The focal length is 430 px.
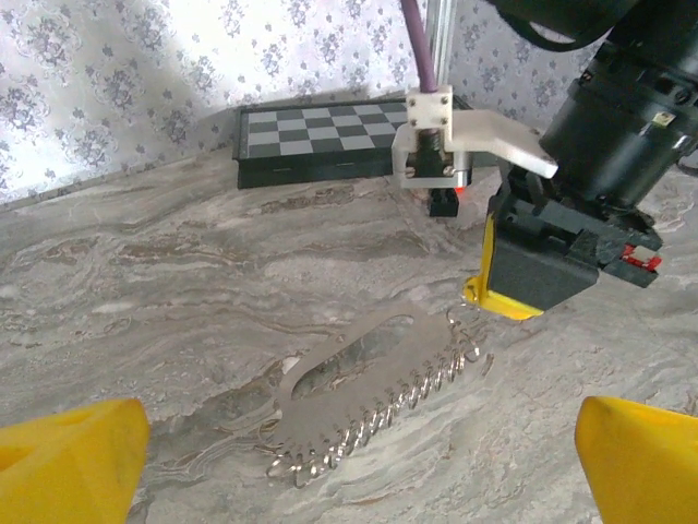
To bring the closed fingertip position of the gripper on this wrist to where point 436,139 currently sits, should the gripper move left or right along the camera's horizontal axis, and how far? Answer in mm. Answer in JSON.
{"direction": "right", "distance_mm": 37}

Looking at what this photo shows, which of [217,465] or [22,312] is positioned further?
[22,312]

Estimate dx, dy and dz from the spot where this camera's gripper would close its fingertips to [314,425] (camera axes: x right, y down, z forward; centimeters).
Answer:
(-2.8, 7.4, 19.5)

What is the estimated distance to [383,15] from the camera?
30.49 inches

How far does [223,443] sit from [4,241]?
37.0cm

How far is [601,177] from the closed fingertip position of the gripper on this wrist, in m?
0.166

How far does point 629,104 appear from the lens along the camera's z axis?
17.7cm

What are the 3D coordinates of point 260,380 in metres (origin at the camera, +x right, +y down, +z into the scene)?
(-0.070, 0.087, 0.317)

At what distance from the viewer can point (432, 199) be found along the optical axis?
19.19 inches

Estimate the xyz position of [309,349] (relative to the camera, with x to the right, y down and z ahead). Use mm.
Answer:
(-36, 69, 340)

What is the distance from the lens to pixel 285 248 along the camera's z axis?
44.5cm

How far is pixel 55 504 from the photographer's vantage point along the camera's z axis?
0.067m

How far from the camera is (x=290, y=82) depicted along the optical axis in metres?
0.714

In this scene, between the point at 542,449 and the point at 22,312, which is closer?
the point at 542,449

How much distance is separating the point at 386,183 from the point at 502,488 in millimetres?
383

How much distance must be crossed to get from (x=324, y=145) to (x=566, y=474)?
1.431ft

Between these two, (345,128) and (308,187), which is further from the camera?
(345,128)

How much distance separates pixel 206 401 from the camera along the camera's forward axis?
303 millimetres

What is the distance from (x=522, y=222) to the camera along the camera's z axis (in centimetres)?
22.0

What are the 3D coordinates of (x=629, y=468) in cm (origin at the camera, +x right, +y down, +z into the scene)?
(5.0, 3.7, 7.7)

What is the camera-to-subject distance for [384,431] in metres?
0.284

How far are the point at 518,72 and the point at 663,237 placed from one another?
0.457 m

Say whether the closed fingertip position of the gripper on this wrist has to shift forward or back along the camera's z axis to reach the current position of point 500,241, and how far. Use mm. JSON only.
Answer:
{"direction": "forward", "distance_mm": 129}

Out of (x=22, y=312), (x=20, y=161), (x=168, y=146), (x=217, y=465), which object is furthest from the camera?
(x=168, y=146)

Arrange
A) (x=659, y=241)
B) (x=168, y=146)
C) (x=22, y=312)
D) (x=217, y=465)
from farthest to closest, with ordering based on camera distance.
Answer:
(x=168, y=146) → (x=22, y=312) → (x=217, y=465) → (x=659, y=241)

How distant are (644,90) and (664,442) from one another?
0.521ft
